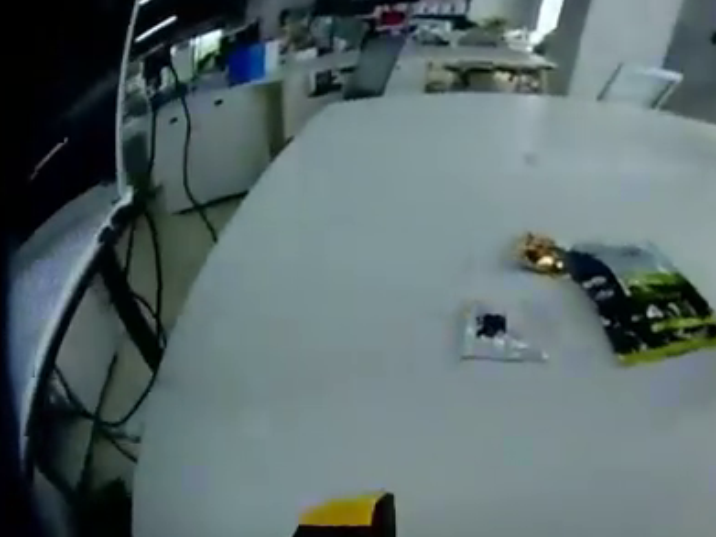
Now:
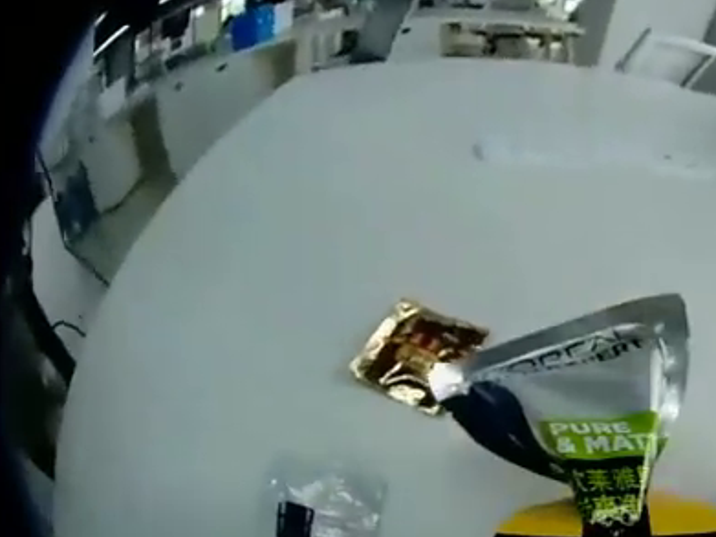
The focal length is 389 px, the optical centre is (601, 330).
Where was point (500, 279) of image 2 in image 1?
[578, 223]
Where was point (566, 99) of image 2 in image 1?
[572, 124]
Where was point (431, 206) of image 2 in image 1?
[516, 187]
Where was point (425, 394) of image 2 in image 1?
[558, 268]
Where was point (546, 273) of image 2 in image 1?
[603, 221]
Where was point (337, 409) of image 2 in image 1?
[504, 277]
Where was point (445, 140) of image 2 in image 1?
[501, 151]
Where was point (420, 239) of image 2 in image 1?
[518, 204]
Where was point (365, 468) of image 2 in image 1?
[532, 300]
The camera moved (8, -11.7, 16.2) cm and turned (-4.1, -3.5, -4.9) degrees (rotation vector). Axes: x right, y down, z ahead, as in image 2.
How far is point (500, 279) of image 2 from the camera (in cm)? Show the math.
In image 1: (578, 223)
Lens distortion: small
Without the rotation = (578, 223) rotated by (4.1, 3.5, 4.9) degrees = (612, 192)
Parallax in x = 612 - 500 = 112 px
Pixels from centre = 612 - 601 = 11 px
Depth = (focal length * move right - pixels from centre * move ahead) / parallax = (389 * 8 - 11 * 16.2) / 112 = (3112 - 178.2) / 112 = 2933.8 / 112 = 26.2 cm
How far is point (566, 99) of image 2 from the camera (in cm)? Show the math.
In image 1: (572, 124)
Lens distortion: too large to triangulate
Depth by eye ≈ 56.3 cm
